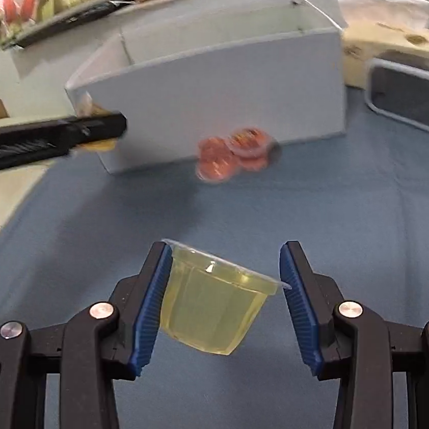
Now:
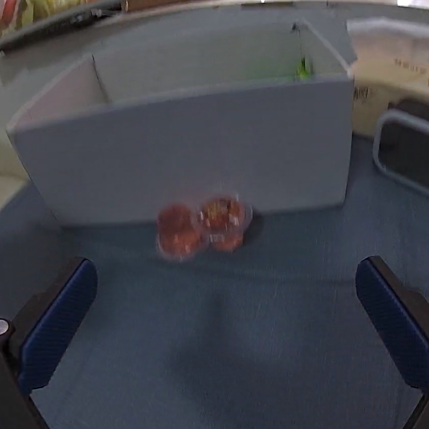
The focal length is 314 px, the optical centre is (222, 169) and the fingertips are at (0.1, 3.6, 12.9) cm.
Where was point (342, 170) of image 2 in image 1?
[340, 104]
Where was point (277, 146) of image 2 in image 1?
[287, 85]
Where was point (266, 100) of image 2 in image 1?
[277, 49]
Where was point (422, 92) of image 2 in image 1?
[401, 45]
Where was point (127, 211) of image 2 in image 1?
[168, 150]
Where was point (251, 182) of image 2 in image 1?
[268, 117]
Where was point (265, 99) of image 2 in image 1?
[275, 48]
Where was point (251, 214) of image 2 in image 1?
[271, 141]
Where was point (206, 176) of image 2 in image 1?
[234, 112]
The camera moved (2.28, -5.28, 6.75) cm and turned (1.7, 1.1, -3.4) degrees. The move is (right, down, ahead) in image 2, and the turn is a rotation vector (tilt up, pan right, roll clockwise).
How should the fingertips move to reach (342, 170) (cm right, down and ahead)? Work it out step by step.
Match in image 1: (340, 104)
Lens distortion: too large to triangulate
Depth by eye ≈ 24.2 cm
Right of the camera ≈ 9.7 cm
Down from the camera ≈ 0.1 cm
Offset = (right, down, depth) − fingertips = (9.7, 0.1, 24.2) − (0.1, 3.6, 12.9) = (9.6, -3.5, 11.3) cm
Between the fingers? no
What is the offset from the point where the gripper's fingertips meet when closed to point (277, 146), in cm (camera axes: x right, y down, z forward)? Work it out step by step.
Match in image 1: (287, 85)
Lens distortion: too large to triangulate
Depth by eye ≈ 23.0 cm
Right of the camera = (x − centre x) × depth ÷ focal length = (277 − 222) × 23.0 ÷ 314 = 4.0 cm
Down from the camera = (y − centre y) × depth ÷ focal length = (146 − 169) × 23.0 ÷ 314 = -1.7 cm
Offset = (right, down, depth) − fingertips = (4.0, -1.7, 23.0) − (0.1, 3.6, 12.9) = (3.9, -5.3, 10.1) cm
Between the fingers? no
